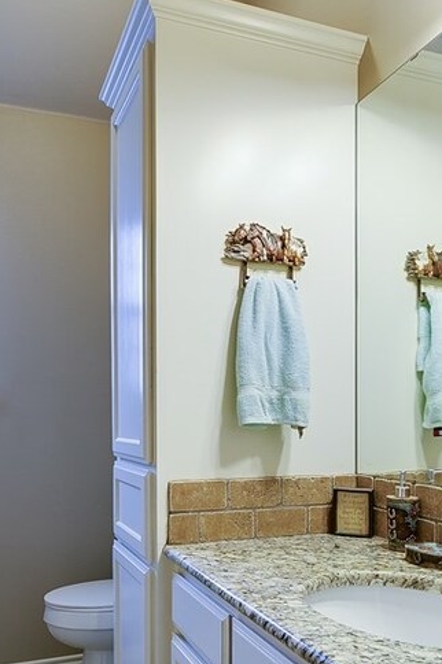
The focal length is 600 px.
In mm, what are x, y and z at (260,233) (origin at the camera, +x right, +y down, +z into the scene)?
(101, -248, 1638)

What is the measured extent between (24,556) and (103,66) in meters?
2.12

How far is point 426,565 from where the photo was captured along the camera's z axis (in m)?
1.24

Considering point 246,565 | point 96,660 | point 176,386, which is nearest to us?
point 246,565

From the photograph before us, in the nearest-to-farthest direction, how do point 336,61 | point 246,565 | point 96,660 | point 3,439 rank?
point 246,565 < point 336,61 < point 96,660 < point 3,439

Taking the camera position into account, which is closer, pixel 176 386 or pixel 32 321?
pixel 176 386

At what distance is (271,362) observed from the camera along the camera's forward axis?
157 cm

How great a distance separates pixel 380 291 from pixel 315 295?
181mm

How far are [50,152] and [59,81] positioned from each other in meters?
0.32

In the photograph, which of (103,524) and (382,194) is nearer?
(382,194)

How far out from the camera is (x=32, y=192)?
279cm

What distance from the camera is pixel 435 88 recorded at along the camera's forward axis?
1.59 metres

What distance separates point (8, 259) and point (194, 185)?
4.65 feet

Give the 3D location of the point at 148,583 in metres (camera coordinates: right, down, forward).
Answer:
(-0.19, 0.66, 1.47)

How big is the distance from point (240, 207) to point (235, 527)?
846 mm

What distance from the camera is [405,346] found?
5.39ft

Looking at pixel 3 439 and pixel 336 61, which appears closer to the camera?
pixel 336 61

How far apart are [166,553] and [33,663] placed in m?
1.60

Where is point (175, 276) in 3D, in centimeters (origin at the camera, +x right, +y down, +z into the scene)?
(-12, -13, 155)

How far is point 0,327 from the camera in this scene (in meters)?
2.66

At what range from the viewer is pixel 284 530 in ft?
5.14

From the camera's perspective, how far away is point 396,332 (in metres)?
1.66

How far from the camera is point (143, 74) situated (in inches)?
65.0
